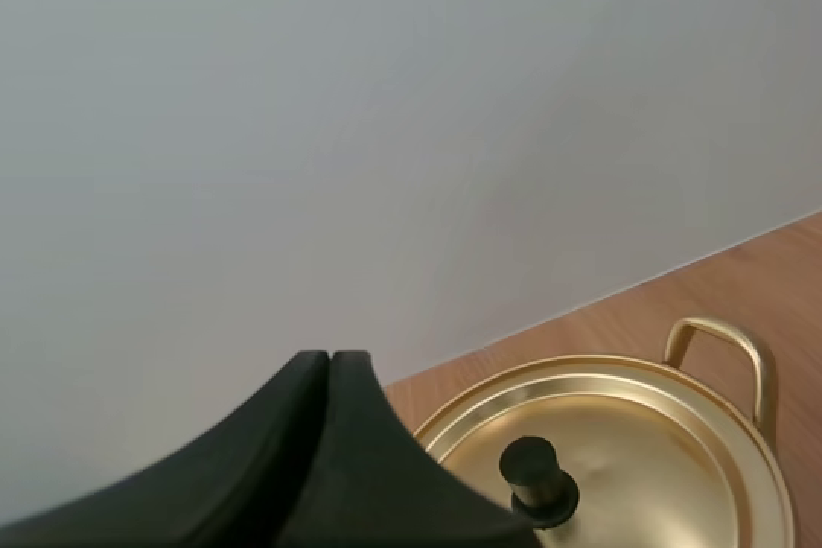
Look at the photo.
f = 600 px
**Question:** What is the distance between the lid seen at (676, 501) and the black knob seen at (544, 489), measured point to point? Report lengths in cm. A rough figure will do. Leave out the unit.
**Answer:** 5

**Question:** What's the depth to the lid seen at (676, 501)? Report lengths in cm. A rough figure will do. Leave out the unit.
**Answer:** 22

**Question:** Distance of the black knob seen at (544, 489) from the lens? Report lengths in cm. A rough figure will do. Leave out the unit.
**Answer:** 22

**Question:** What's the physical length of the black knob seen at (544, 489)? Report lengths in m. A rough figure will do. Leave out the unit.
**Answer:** 0.03

